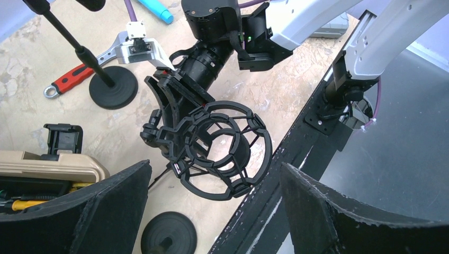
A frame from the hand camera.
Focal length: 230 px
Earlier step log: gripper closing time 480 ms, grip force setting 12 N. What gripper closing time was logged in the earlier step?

480 ms

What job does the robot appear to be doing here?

Handling a black ring-shaped mount

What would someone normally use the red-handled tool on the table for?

It is a wrench, normally used for tightening or loosening nuts and bolts.

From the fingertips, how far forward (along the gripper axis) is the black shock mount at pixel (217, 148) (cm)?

About 23.0 centimetres along the axis.

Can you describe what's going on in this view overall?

A light wooden table is seen from above, with a white and black robot arm reaching in from the upper right. Around it are black round bases, a hand tool, a tan case and a black ring-shaped frame, while two dark gripper fingers show at the bottom edge. A grey floor is visible to the right of the table.

